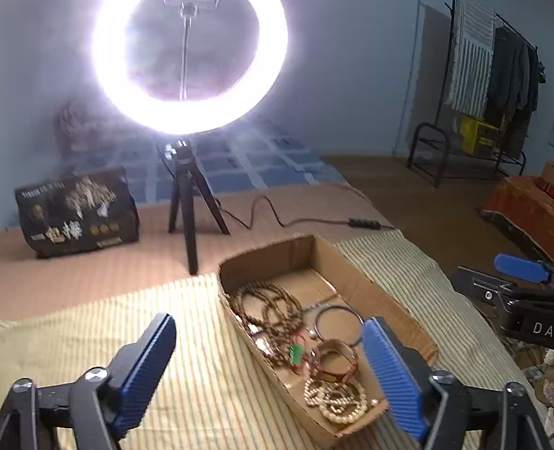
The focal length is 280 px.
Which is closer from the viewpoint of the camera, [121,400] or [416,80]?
[121,400]

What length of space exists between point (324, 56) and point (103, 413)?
1.84 m

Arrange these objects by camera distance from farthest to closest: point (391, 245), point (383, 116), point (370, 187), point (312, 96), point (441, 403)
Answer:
point (383, 116)
point (312, 96)
point (370, 187)
point (391, 245)
point (441, 403)

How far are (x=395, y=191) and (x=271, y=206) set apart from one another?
114.5cm

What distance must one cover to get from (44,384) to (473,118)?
2425 millimetres

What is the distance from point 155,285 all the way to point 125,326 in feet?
0.28

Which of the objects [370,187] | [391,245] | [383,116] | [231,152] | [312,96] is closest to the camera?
[391,245]

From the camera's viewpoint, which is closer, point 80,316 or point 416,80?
point 80,316

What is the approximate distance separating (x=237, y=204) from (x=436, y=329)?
45.4 centimetres

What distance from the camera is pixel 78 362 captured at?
257mm

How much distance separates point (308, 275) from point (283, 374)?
0.17m

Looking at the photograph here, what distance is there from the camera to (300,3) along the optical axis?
126.5cm

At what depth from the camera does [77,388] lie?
5.6 cm

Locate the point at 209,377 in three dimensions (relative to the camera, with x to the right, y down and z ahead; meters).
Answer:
(-0.074, 0.169, 0.277)

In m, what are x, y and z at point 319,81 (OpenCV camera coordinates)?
(0.266, -0.890, 1.586)

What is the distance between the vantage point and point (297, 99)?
63.70 inches

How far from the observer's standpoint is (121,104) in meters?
0.32

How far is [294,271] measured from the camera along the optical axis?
1.402 ft

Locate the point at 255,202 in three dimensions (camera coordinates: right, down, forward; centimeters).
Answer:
(-4.6, -5.0, 61.7)

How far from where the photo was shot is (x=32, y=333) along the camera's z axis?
267 mm

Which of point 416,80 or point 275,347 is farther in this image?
point 416,80

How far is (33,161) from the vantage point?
68.0cm

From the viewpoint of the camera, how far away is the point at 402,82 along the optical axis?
5.694 feet
